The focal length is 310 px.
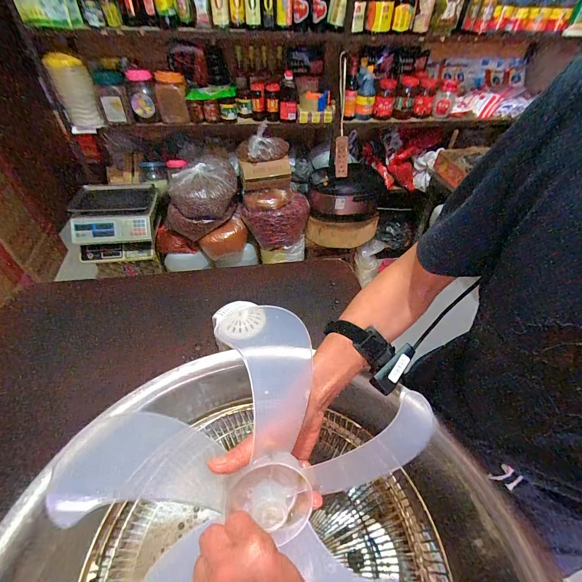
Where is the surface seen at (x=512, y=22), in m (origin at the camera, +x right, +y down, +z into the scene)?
(0.835, -1.011, 1.151)

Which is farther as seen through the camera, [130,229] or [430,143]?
[430,143]

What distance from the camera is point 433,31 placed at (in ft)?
3.775

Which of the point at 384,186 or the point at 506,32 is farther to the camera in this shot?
the point at 384,186

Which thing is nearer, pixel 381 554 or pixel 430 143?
pixel 381 554

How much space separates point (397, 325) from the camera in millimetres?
403

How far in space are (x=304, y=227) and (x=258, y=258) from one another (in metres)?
0.281

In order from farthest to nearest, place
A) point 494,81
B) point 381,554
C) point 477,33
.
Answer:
point 494,81 → point 477,33 → point 381,554

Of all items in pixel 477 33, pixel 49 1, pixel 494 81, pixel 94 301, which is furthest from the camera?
pixel 494 81

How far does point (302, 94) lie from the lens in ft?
4.298

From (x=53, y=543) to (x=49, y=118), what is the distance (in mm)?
1530

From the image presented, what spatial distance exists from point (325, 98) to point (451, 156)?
595 mm

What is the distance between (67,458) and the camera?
40.7 centimetres

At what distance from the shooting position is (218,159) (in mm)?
1371

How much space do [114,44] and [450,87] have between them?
1397 millimetres

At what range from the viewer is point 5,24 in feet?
3.523

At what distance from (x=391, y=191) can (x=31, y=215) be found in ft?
6.138

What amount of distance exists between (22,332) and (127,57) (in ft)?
3.933

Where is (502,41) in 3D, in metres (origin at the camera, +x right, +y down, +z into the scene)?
(0.820, -0.969, 1.187)

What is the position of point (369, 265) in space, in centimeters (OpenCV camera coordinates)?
(40.7, -13.0, 157.7)

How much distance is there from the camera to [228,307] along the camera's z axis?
653mm

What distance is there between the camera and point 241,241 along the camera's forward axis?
143.8cm

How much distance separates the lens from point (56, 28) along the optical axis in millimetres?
1072
